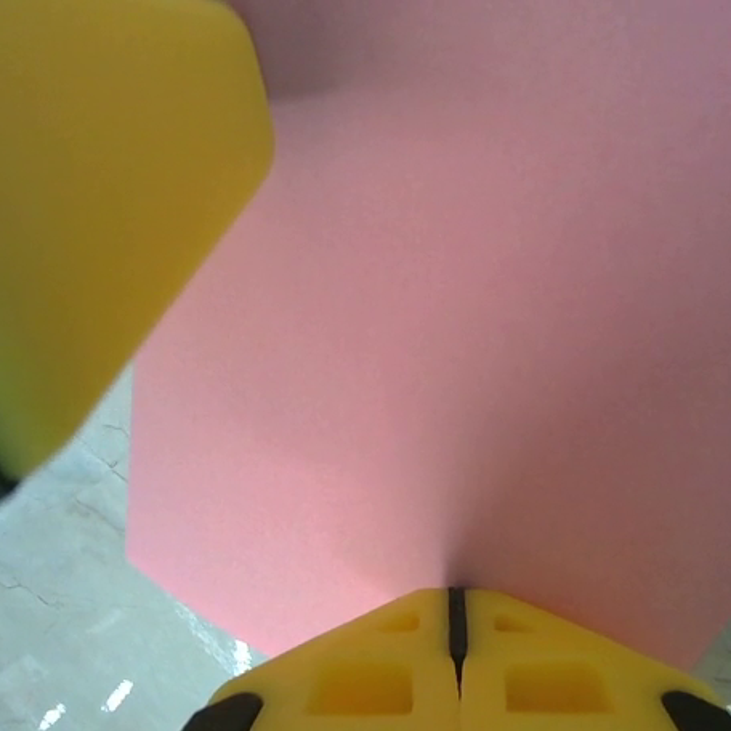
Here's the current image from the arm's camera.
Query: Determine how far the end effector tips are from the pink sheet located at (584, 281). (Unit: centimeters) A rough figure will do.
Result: about 6 cm
